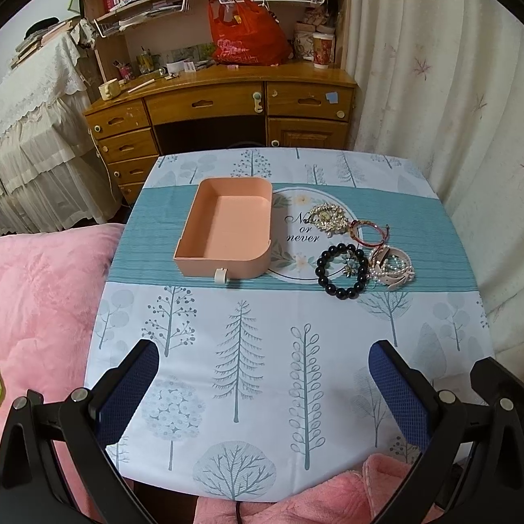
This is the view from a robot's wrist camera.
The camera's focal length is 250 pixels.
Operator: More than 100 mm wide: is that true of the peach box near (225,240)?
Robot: yes
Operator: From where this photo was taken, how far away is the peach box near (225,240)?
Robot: The peach box near (225,240) sits 402 mm from the camera.
